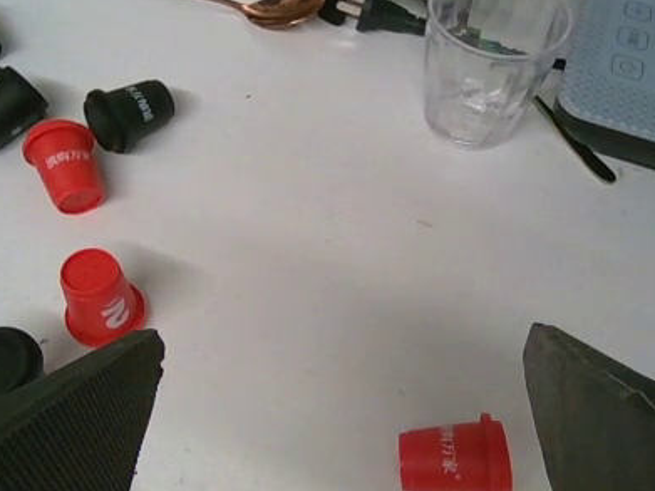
**Question:** depth of the spot at x=463, y=367
(in cm) Round it. Just the number.
**Answer:** 31

**Question:** Given the spot at x=369, y=376 and the spot at x=118, y=134, return the one farther from the camera.
**Answer:** spot at x=118, y=134

**Question:** what is distance of the spot at x=24, y=252 to the camera
(in cm) Round it. Just the number.
**Answer:** 34

**Question:** Please tell me the depth of the spot at x=72, y=354 as seen from the camera. (in cm) Round it. Just the number.
**Answer:** 31

**Question:** What's the depth to the spot at x=101, y=381? (in cm) Round it. Just the number.
**Answer:** 12

**Question:** So how far away from us is the spot at x=426, y=399 in this picture? (in cm) Round it. Just the number.
**Answer:** 30

**Question:** Compute the norm of the vector from the spot at x=118, y=134 to the spot at x=24, y=252. (in cm) Round it. Just the number.
**Answer:** 8

**Question:** Now find how far the spot at x=101, y=381 is from the spot at x=72, y=354. (in cm) Round it. Just the number.
**Answer:** 21

